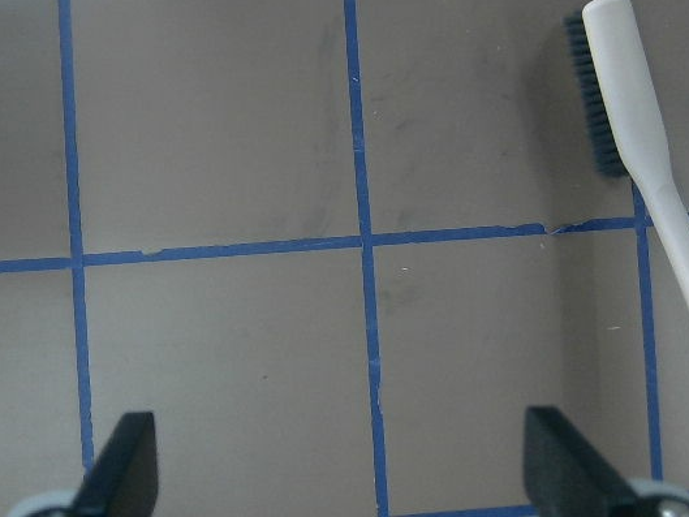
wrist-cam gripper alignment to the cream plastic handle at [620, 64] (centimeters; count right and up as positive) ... (+24.2, +13.8)
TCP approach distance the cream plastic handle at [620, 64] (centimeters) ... 31.9
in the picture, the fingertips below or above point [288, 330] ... below
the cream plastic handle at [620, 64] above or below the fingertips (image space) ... above
